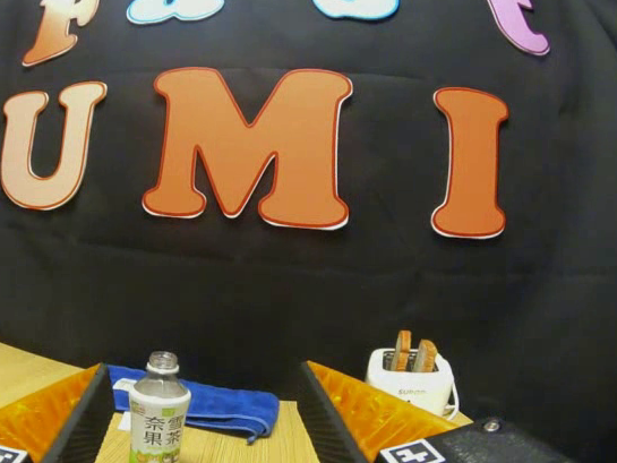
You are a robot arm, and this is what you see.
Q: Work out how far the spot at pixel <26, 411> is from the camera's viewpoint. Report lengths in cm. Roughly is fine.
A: Depth: 8 cm.
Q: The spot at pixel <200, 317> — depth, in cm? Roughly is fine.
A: Its depth is about 58 cm.
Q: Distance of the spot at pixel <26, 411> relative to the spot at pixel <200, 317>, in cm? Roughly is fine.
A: About 52 cm.
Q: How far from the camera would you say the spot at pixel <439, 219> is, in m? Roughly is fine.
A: Depth: 0.60 m.
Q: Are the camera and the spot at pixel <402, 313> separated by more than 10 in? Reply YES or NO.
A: YES.
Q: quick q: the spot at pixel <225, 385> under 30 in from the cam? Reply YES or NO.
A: YES.
